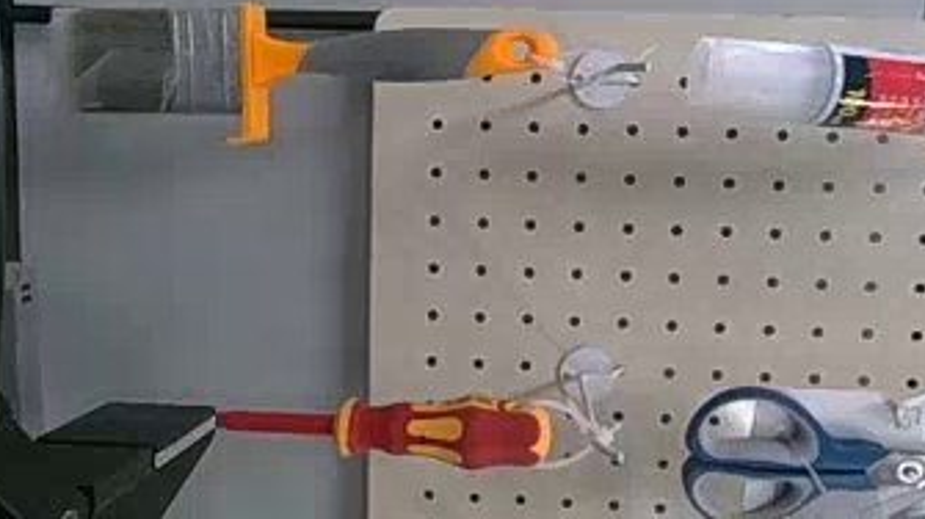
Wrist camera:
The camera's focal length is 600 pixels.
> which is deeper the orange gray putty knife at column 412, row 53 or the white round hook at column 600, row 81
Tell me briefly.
I think the white round hook.
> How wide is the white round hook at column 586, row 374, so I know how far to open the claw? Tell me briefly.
My estimate is 3.3 cm.
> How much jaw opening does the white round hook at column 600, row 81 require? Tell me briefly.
It measures about 3.4 cm.
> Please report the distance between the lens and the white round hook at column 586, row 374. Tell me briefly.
It's 36.0 cm away.
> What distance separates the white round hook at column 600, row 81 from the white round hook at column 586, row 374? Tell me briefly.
~17.5 cm
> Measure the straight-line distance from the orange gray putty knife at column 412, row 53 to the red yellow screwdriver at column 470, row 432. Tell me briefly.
Estimated: 16.9 cm.
